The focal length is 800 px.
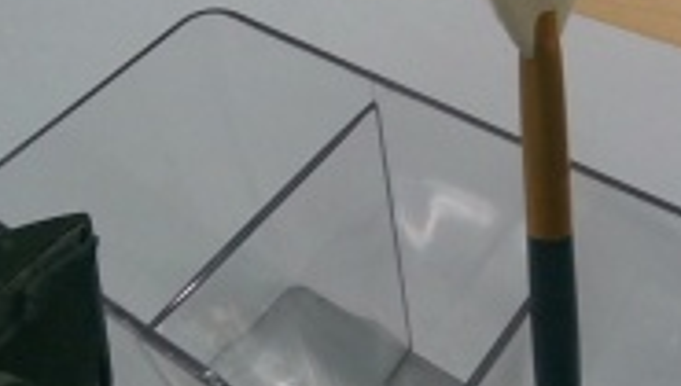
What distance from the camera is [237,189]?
18.7 cm

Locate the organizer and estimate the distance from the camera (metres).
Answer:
(193, 71), 0.166 metres

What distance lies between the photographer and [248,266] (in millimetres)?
138

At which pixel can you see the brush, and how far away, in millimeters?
[550, 317], 127 millimeters

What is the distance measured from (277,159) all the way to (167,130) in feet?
0.084

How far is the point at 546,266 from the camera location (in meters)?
0.124

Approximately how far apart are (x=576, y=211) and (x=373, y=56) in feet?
0.599

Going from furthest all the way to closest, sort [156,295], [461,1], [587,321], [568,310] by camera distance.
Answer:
[461,1]
[156,295]
[587,321]
[568,310]

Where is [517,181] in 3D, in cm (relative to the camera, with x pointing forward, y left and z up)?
(13.6, -3.1, 0.2)

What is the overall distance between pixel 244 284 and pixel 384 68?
0.173 m

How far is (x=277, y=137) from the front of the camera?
0.175 metres

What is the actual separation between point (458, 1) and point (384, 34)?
1.34 inches

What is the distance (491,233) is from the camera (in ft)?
0.510

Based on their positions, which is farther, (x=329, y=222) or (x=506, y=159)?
(x=329, y=222)

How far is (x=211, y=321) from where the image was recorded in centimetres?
13.7

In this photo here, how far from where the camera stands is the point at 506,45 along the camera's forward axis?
0.298 meters

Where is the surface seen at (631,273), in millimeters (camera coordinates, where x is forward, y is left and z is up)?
(132, -50, -14)

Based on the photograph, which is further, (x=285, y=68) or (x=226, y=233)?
(x=226, y=233)

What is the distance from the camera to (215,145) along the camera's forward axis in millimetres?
177
